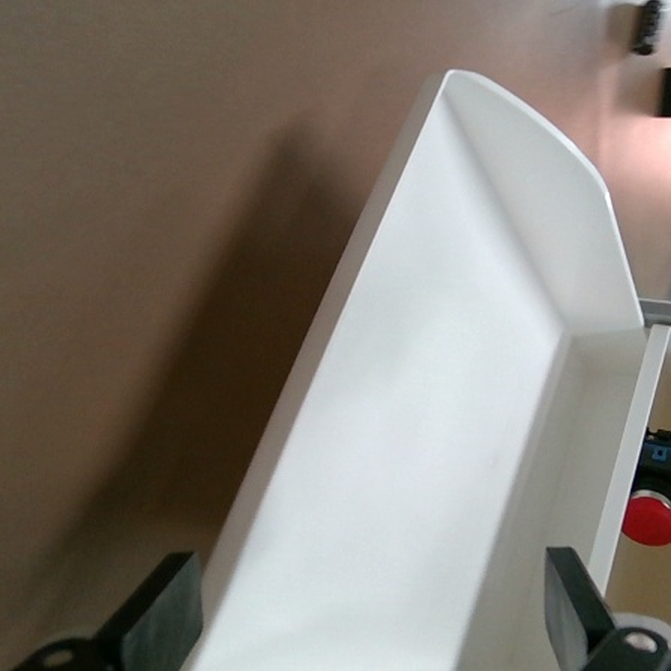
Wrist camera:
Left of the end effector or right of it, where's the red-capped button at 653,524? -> Right
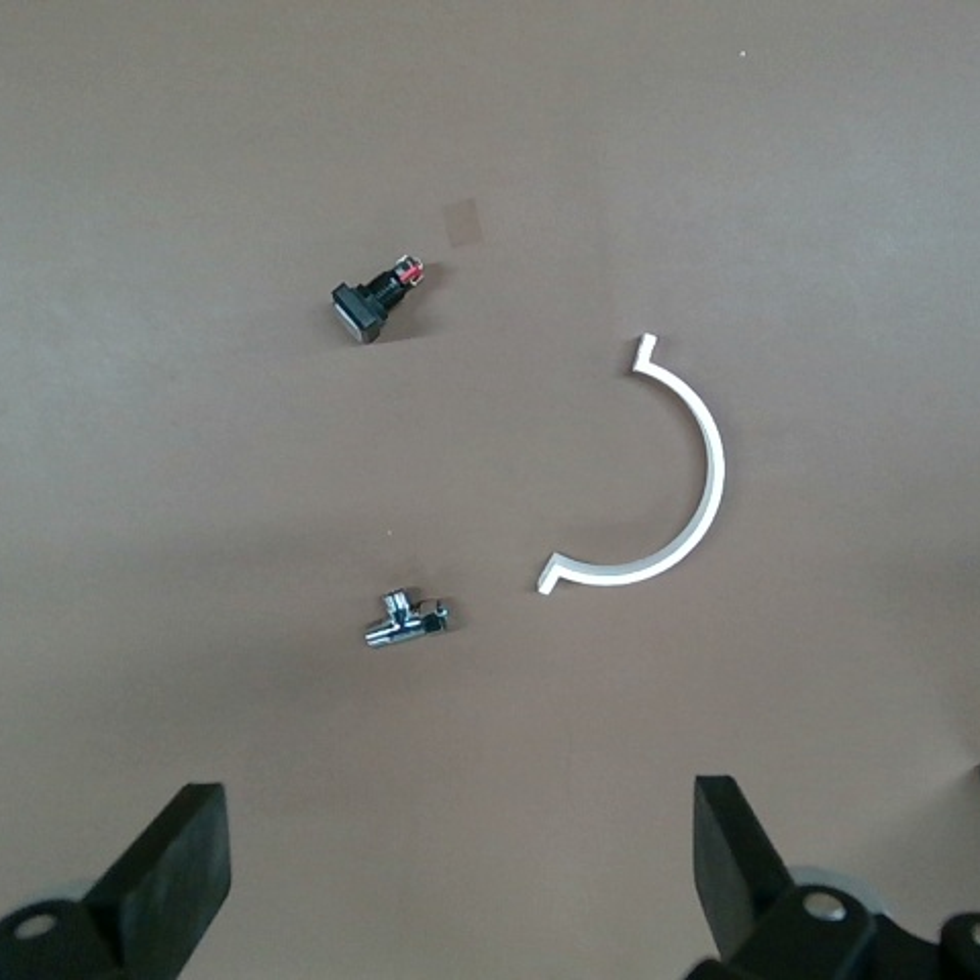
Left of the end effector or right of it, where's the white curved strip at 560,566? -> Right
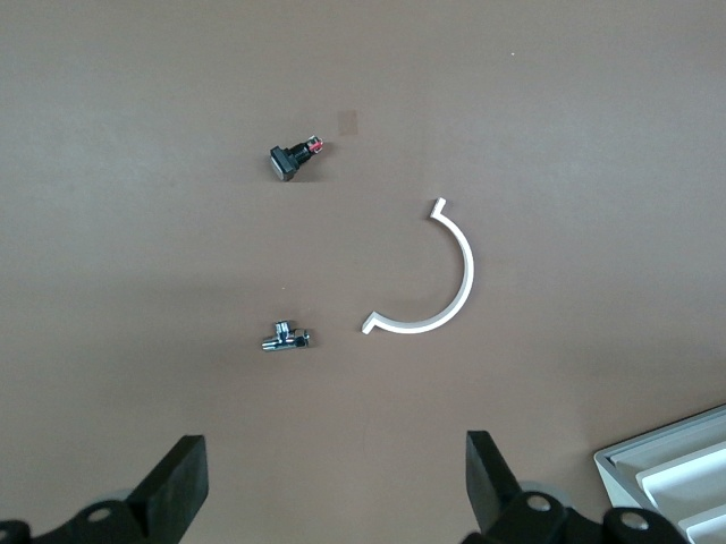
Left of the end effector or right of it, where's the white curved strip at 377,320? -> Right
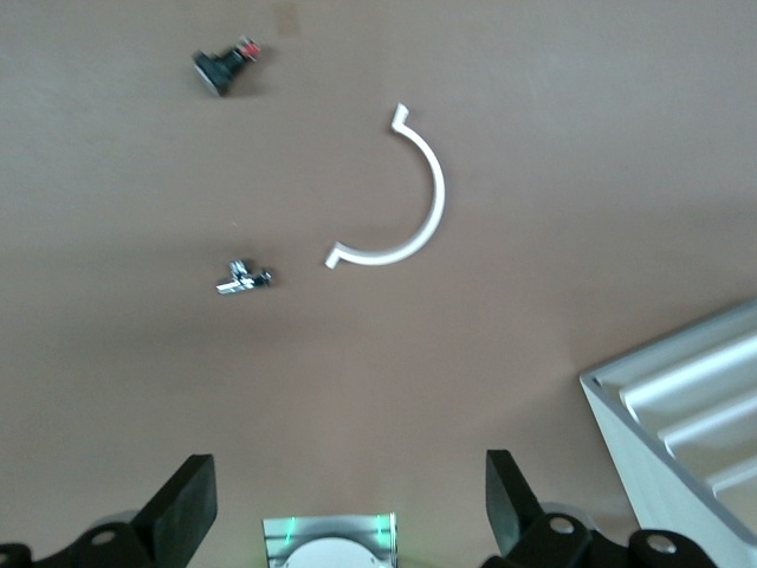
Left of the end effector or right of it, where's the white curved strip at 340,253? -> Left
